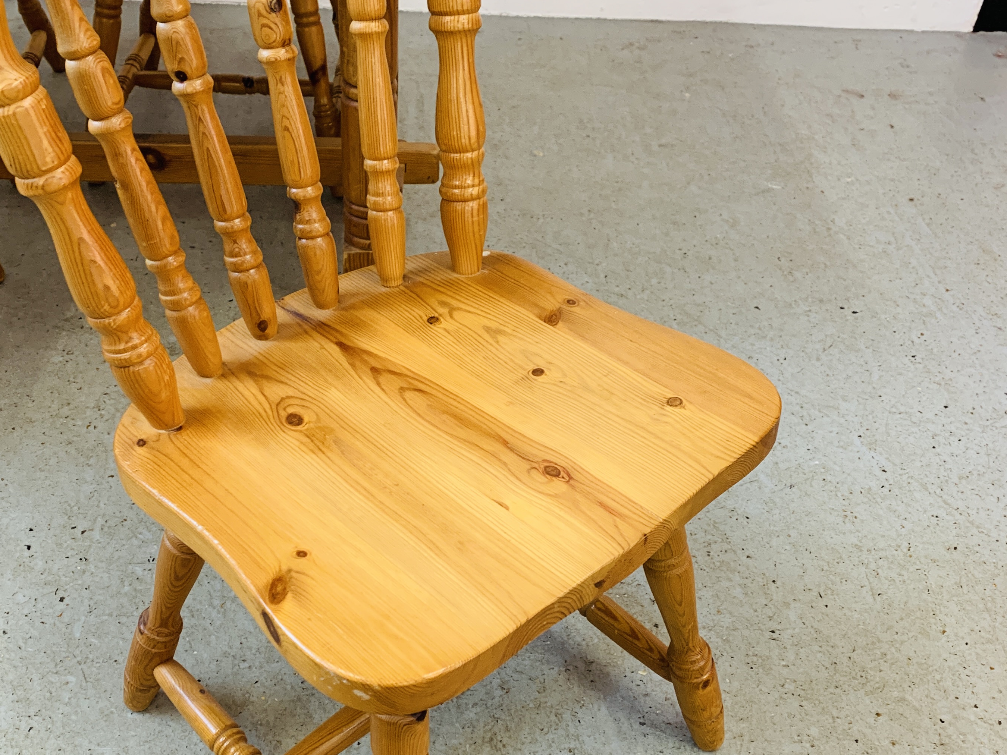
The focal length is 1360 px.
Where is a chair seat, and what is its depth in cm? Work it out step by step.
Location: (444, 469)
Edge pixels: (154, 518), (777, 401)
Size in the image = √((777 - 154)² + (518 - 401)²) = 634 px
True size ≈ 48.4 cm
Depth = focal length × true size / size in the image = 1360 × 48.4 / 634 = 103.8 cm
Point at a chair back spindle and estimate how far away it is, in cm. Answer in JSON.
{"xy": [129, 168], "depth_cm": 100.9}
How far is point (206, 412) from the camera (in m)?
1.085
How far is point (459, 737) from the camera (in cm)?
140.2
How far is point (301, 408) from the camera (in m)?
1.087
